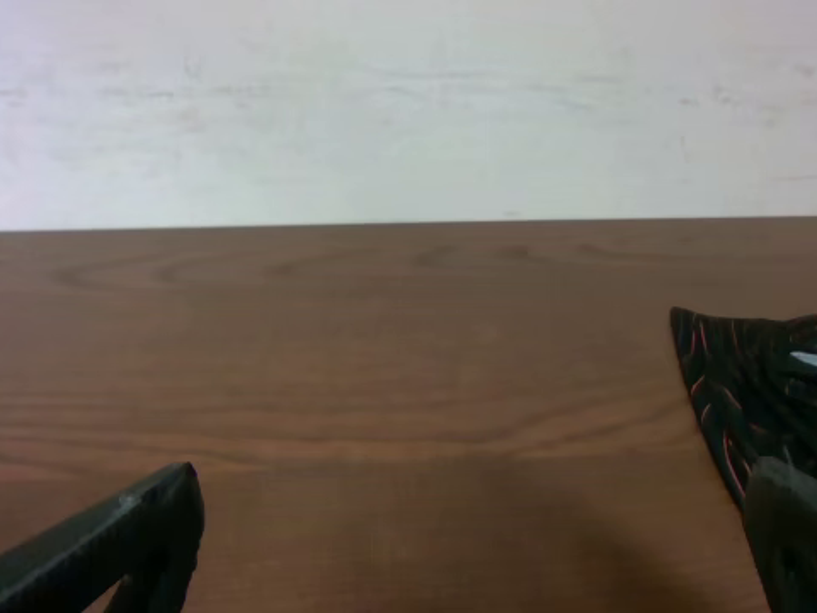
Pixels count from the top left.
**The distance from the gripper fingertips to the wavy-lined garment at <811, 397> is what (inches)? Just the number.**
13.4

